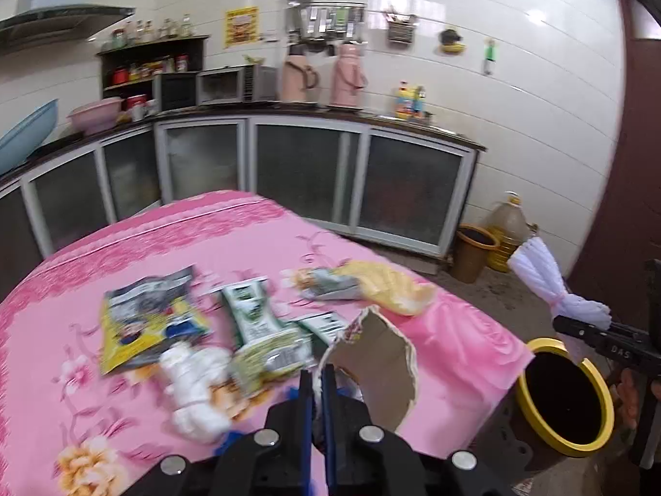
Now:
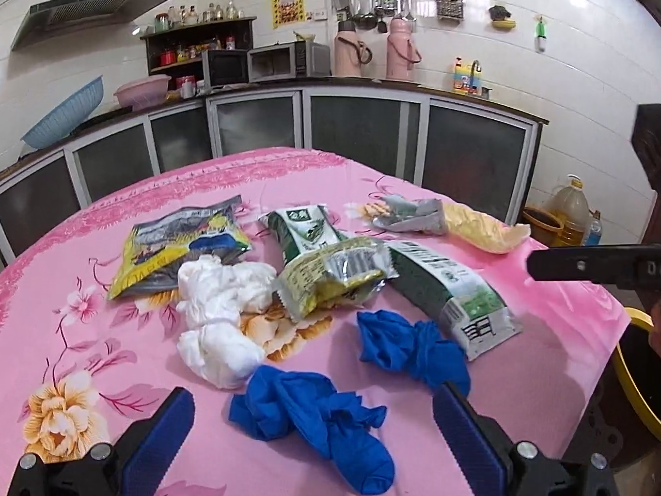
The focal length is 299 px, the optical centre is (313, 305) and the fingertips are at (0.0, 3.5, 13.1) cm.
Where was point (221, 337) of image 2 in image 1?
[202, 416]
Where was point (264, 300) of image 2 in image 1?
[224, 376]
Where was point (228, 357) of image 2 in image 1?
[207, 427]
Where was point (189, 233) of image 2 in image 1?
[158, 314]
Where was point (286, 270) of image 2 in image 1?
[237, 357]
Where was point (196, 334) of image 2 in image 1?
[185, 413]
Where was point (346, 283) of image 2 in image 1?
[278, 372]
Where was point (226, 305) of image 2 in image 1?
[202, 389]
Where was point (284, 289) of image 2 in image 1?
[237, 372]
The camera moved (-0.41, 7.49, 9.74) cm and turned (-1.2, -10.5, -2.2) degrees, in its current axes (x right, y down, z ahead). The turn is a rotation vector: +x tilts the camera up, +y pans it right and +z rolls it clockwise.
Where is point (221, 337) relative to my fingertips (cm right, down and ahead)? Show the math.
Match in image 1: (202, 416)
Lens distortion: too large to triangulate
Estimated depth ≈ 17.3 cm
Right of the camera ≈ -5.6 cm
Down from the camera ≈ 1.9 cm
From the fingertips = (right, down, depth) - fingertips = (-5.6, 1.9, 17.3) - (0.0, 3.5, 13.1) = (-5.6, -1.6, 4.2) cm
If I closed now, would that point be between the fingertips? no
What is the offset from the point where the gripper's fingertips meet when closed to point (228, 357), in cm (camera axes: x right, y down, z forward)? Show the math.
Match in image 1: (207, 427)
Lens distortion: too large to triangulate
Estimated depth ≈ 16.7 cm
Right of the camera ≈ -5.0 cm
Down from the camera ≈ 3.0 cm
From the fingertips = (right, down, depth) - fingertips = (-5.0, 3.0, 16.7) - (0.0, 3.5, 13.1) = (-5.0, -0.5, 3.6) cm
If I closed now, would that point be between the fingertips? no
